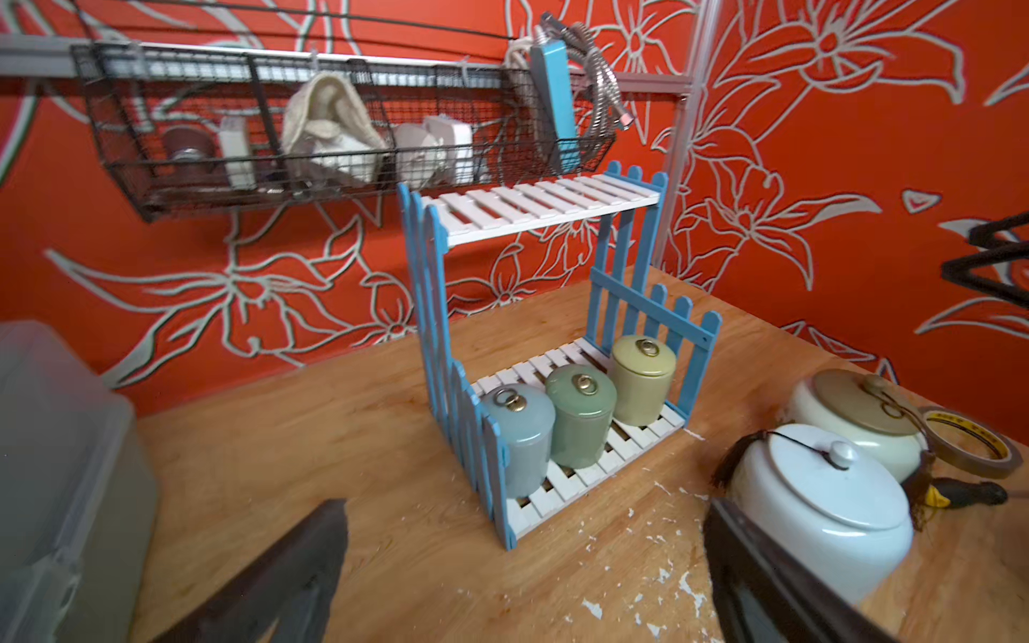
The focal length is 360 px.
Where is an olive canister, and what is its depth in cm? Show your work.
Location: (641, 373)
Edge pixels: (635, 425), (646, 337)
Size in pixels = √((646 − 635)² + (425 − 337)²) = 89 px
True size ≈ 10.8 cm
Distance = focal length × true size / size in pixels = 360 × 10.8 / 89 = 43.7 cm
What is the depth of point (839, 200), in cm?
65.6
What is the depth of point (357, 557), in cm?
34.9
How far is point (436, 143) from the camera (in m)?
0.433
